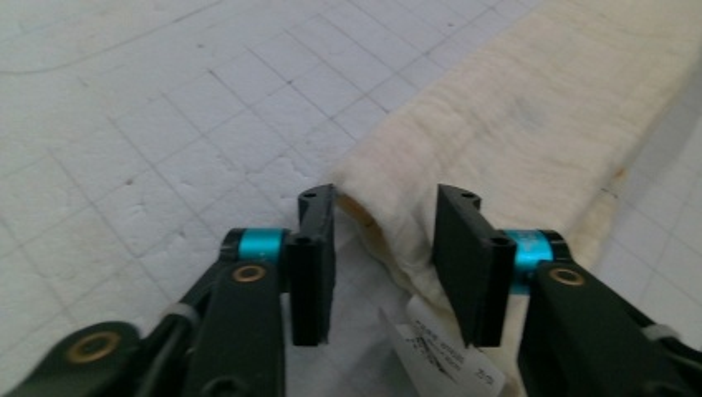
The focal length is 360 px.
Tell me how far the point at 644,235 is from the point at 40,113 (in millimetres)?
218

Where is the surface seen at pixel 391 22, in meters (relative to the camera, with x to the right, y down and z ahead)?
(0.019, -0.083, 0.169)

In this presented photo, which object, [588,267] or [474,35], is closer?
[588,267]

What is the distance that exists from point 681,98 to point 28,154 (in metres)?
0.27

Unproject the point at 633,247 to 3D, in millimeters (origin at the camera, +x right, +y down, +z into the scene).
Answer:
(101, 17, 128)

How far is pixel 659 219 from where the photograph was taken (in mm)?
135

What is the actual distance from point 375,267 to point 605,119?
0.10 metres

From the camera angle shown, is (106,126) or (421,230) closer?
(421,230)

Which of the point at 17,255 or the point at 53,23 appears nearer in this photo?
the point at 17,255

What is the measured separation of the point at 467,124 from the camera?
124mm

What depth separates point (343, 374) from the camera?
9.6 cm

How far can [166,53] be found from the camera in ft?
0.46

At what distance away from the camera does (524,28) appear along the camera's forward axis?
149 millimetres

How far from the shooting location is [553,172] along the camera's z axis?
0.402 feet

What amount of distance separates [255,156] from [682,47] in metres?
0.19

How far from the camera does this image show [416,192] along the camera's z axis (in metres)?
0.10

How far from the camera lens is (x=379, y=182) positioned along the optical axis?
95mm

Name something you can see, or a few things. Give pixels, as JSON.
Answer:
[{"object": "small white care label", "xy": [444, 351]}]
